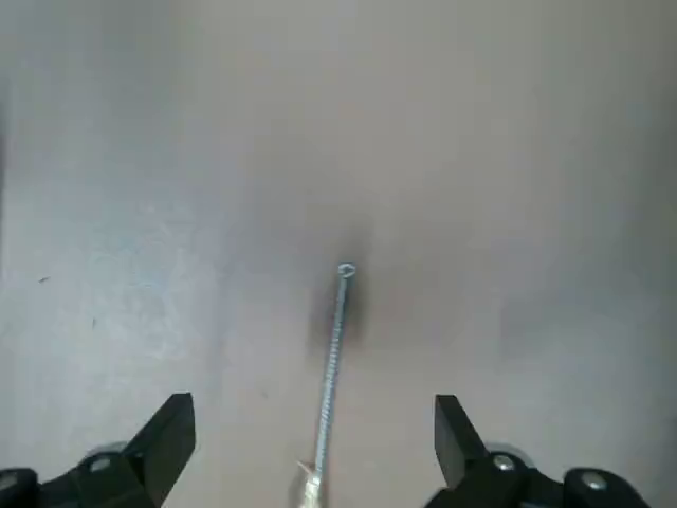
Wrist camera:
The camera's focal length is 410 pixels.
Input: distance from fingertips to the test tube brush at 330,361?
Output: 38 millimetres.
